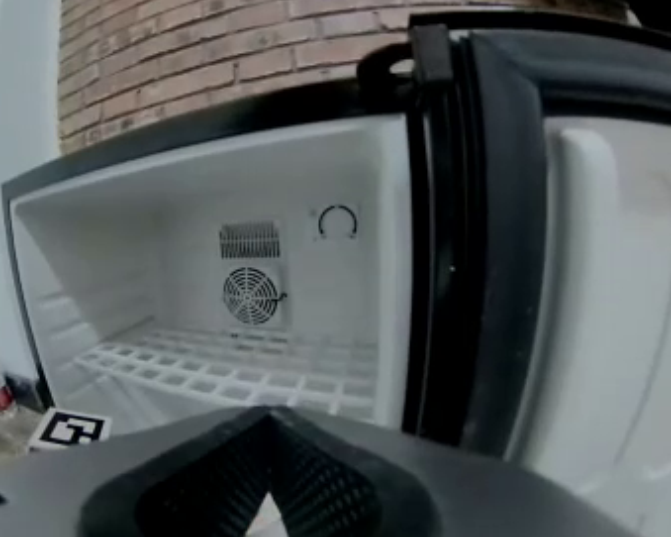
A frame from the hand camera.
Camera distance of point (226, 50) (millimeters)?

approximately 514 mm

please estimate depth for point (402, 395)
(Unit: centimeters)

approximately 16.2 cm

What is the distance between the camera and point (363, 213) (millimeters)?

approximately 352 mm

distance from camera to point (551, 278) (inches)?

approximately 3.5 in

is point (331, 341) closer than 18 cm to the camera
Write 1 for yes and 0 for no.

0

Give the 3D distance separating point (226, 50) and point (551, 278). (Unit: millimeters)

approximately 693 mm

